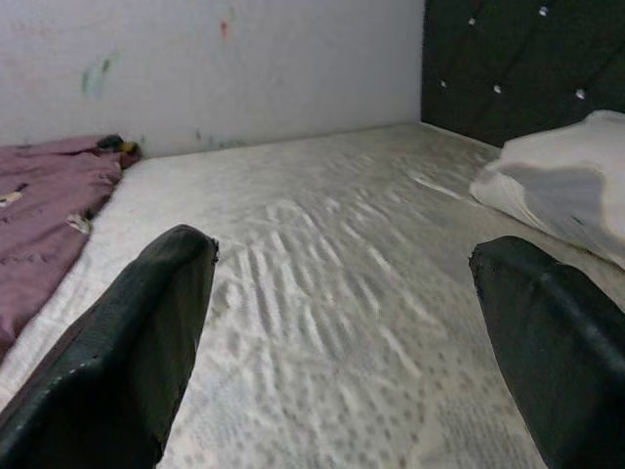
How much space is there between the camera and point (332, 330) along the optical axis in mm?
506

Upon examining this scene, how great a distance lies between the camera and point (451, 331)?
19.24 inches

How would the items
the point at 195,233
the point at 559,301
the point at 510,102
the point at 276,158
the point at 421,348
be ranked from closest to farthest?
the point at 559,301
the point at 195,233
the point at 421,348
the point at 510,102
the point at 276,158

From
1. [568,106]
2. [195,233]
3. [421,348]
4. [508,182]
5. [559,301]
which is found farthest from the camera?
[568,106]

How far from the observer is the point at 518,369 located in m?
0.084

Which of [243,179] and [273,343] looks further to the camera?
[243,179]

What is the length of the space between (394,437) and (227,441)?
0.518 feet

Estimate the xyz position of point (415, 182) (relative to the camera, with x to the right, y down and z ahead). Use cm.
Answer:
(25.2, -11.8, 98.5)

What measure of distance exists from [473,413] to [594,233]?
37.6cm

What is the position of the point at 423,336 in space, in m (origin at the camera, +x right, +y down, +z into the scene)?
(0.134, 0.131, 0.485)

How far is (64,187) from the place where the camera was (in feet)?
3.365

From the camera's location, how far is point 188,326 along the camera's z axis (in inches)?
3.30

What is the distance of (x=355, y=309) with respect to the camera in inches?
21.33

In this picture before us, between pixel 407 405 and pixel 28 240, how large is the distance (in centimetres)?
75.6

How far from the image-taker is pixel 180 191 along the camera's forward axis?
104.5 cm

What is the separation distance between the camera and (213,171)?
3.882 feet

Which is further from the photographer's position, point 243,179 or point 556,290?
point 243,179

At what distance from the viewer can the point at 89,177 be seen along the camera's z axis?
1.078m

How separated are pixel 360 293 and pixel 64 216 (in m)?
0.677

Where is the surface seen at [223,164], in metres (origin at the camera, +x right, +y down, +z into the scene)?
(-0.290, -0.206, 1.253)

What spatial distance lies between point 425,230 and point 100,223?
2.313 ft

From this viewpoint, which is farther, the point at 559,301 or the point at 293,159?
the point at 293,159

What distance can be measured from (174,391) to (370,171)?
1035 mm
